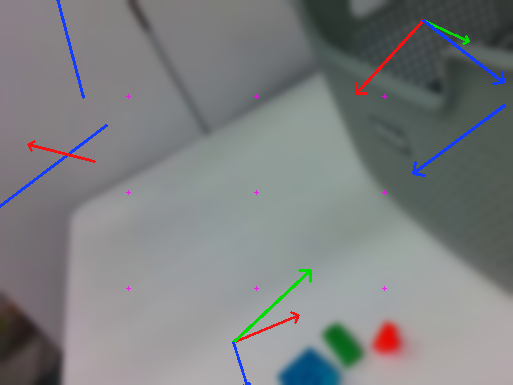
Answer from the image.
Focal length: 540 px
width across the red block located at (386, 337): 15 mm.
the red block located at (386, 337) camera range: 365 mm.
